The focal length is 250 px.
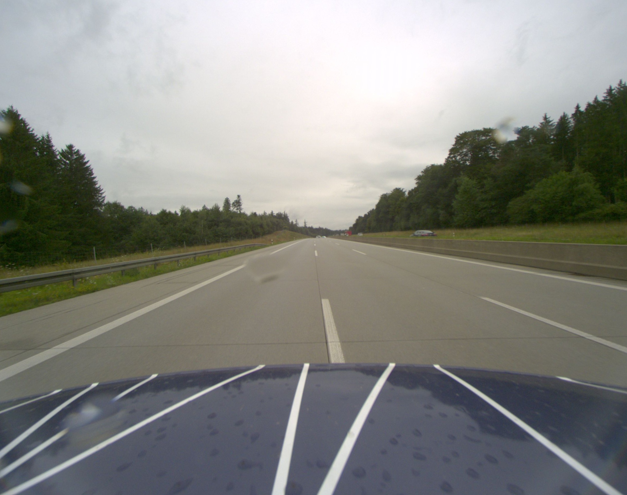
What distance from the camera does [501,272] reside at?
9772mm

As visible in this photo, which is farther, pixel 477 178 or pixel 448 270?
pixel 477 178

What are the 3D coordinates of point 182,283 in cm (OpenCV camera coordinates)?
(-495, 134, 946)

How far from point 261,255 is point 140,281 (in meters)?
11.4

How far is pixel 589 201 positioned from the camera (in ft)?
128

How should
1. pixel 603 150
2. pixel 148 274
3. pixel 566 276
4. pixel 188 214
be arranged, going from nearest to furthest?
pixel 566 276, pixel 148 274, pixel 603 150, pixel 188 214

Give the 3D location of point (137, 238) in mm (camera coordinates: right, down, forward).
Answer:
(-49752, -2525, 69909)

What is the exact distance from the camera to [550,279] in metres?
8.26

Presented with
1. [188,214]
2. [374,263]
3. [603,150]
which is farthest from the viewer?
[188,214]

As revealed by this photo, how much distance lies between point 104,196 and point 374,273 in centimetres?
7859

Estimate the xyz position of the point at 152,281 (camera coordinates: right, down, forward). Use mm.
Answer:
(-6541, 1345, 10105)

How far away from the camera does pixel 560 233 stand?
32524 millimetres

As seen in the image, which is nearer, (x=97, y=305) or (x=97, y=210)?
(x=97, y=305)

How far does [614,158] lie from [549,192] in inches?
831

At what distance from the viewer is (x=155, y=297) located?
24.0 ft

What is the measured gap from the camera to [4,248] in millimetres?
34274

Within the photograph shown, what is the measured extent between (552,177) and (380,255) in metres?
46.9

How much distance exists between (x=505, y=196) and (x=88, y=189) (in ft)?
302

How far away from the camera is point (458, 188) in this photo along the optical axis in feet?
225

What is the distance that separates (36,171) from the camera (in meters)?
37.2

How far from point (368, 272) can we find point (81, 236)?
67.1m

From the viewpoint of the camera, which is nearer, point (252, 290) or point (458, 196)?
point (252, 290)

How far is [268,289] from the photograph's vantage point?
25.9 ft
